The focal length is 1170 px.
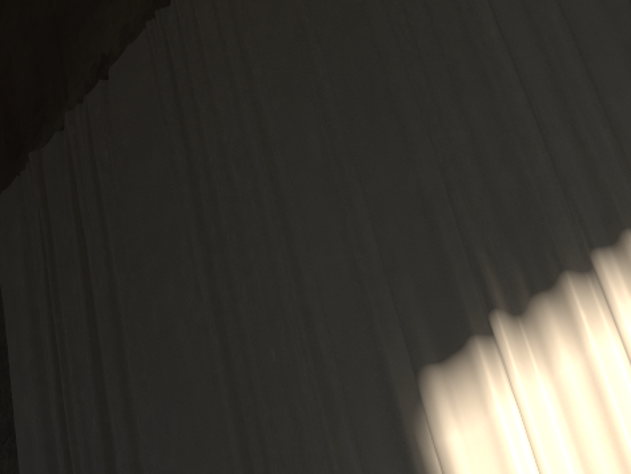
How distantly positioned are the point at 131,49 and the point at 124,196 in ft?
4.22

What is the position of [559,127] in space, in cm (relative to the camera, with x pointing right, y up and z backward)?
(128, 57, -624)

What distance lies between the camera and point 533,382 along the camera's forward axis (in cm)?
586

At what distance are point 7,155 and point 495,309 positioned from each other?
6.71 metres

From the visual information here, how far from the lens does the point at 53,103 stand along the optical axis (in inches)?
435

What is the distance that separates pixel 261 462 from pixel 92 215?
3.19 meters

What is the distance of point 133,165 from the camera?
937 centimetres

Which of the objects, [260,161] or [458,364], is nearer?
[458,364]

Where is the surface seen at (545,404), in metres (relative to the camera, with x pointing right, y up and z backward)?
(1.16, -0.83, -5.80)

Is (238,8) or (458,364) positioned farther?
(238,8)

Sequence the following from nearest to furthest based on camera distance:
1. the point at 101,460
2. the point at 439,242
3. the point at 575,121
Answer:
1. the point at 575,121
2. the point at 439,242
3. the point at 101,460

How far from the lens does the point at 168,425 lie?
810cm

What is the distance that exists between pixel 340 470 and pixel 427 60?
2500mm

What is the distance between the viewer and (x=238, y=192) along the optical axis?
326 inches

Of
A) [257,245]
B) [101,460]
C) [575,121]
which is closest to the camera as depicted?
[575,121]

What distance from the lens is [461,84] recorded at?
6.87 m

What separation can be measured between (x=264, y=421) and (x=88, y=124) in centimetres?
371

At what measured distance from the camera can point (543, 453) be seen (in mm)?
5591

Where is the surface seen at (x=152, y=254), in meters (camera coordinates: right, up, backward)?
(-1.20, -0.15, -8.83)

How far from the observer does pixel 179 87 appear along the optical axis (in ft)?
30.0

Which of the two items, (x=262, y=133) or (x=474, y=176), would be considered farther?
(x=262, y=133)

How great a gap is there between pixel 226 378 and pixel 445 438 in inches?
79.8

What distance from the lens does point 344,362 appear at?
690 centimetres
